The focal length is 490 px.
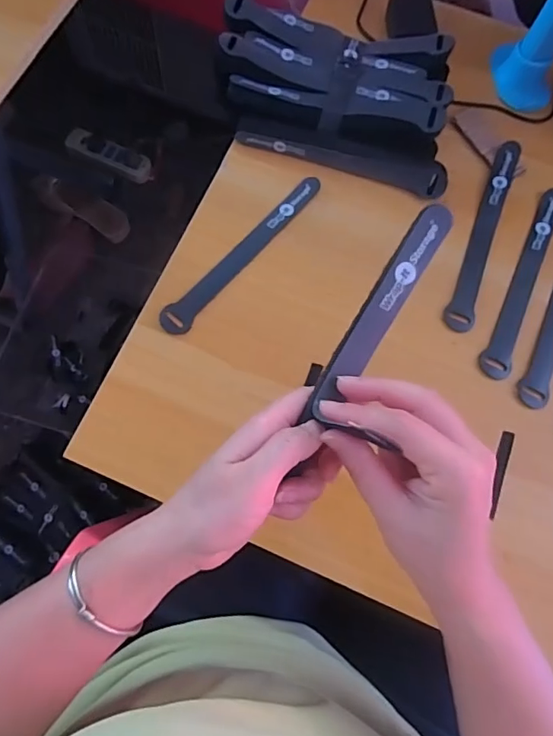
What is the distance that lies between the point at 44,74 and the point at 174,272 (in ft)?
2.983

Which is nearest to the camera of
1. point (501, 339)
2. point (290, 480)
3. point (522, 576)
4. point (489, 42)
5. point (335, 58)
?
point (290, 480)

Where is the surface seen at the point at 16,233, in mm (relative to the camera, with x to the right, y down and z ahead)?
(-413, -214, 752)

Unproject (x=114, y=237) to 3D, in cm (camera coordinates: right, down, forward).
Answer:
(-33.0, -26.7, 97.4)

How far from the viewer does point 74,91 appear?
1.056 m

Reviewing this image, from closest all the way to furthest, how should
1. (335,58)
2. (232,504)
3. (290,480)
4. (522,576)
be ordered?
(232,504), (290,480), (522,576), (335,58)

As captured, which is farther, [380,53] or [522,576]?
[380,53]

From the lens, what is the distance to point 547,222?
474mm

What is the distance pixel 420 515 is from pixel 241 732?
12.7 cm

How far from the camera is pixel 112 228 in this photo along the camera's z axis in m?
0.964

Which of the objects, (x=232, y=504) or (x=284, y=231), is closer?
(x=232, y=504)

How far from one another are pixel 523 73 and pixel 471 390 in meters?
0.353

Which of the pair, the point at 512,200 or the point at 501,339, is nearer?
the point at 501,339

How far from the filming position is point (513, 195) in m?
0.481

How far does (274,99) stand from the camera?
1.530 feet

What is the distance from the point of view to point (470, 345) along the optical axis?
0.428 meters

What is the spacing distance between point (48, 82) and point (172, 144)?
30.4 cm

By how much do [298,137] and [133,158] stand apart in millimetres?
700

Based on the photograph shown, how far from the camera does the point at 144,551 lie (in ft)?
0.840

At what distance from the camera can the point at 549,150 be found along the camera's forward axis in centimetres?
50.3

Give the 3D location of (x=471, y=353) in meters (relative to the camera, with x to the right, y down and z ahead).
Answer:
(0.165, -0.013, 0.426)

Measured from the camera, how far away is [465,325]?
432mm

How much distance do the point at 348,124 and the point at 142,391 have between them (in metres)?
0.313
